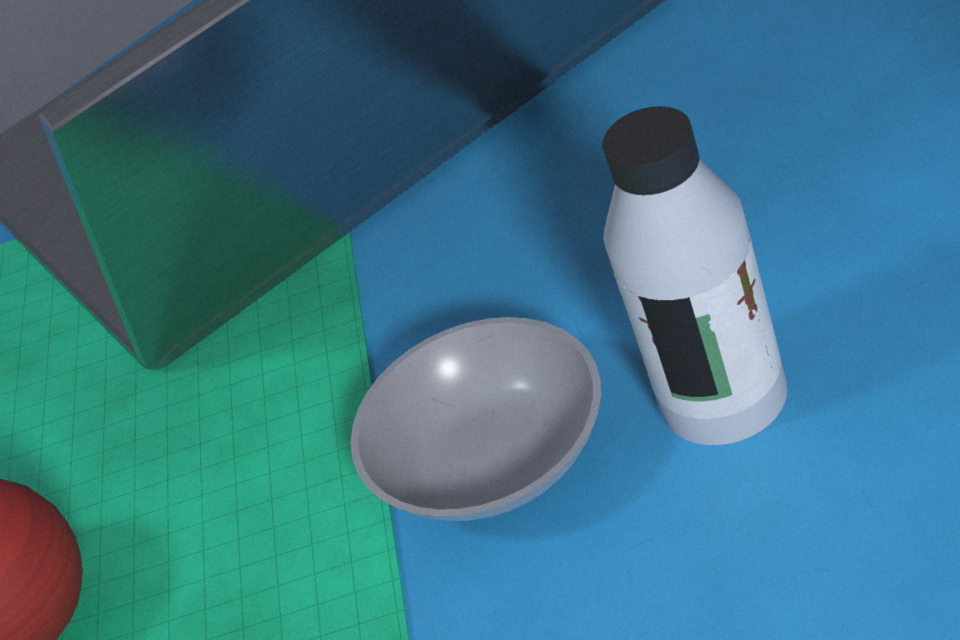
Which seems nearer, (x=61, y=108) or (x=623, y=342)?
(x=61, y=108)

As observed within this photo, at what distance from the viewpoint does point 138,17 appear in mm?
2479

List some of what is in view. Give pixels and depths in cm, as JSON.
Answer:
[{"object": "bottle", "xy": [690, 282], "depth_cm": 55.4}]

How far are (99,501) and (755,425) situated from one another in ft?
0.901

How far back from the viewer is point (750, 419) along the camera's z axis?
60.4 centimetres

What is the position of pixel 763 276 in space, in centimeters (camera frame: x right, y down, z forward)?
(11.5, -1.8, 66.7)

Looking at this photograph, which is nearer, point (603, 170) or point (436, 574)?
point (436, 574)

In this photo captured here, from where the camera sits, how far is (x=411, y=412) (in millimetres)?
654

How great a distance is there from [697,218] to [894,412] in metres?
0.115

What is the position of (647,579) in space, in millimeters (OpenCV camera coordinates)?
(59, 91, 578)

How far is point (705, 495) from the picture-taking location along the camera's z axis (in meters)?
0.596

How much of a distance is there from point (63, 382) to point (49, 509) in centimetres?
13.9

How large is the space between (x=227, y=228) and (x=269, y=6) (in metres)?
0.136

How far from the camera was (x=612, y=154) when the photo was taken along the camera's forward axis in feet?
1.772

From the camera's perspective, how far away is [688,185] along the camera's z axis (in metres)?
0.543

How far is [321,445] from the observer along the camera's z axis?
670mm

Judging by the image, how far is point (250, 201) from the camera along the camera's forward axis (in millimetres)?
668

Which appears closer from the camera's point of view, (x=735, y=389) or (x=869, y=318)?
(x=735, y=389)
